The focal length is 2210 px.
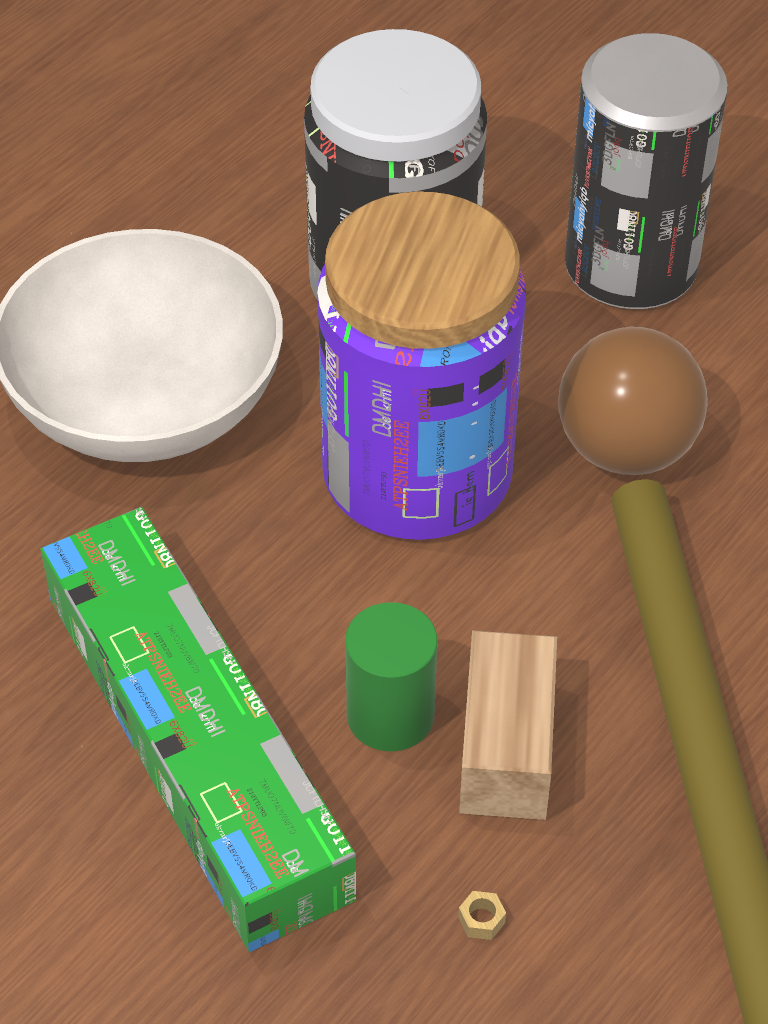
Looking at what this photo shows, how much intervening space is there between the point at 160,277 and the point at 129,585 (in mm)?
195

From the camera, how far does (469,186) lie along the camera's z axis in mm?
1006

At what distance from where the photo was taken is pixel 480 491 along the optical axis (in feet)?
3.179

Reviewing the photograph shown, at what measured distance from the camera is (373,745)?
3.007 feet

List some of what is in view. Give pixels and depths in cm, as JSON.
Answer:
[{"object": "can", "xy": [643, 169], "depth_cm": 100.2}, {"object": "ball", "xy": [632, 401], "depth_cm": 96.2}]

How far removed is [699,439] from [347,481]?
173 mm

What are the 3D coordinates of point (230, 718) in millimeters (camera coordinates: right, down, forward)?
(-61, 82, 882)

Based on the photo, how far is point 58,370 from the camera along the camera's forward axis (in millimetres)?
1039

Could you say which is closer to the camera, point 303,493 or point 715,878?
point 715,878

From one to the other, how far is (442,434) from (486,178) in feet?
0.829

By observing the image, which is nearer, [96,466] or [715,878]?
[715,878]

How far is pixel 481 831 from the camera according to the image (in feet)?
2.934

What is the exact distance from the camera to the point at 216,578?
0.974 meters

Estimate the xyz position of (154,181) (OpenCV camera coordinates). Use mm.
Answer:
(-118, -169, 1133)

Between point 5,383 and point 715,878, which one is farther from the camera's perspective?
point 5,383

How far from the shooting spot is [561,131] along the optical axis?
1.158 metres

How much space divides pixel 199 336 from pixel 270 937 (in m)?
0.319

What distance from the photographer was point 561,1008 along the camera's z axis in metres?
0.846
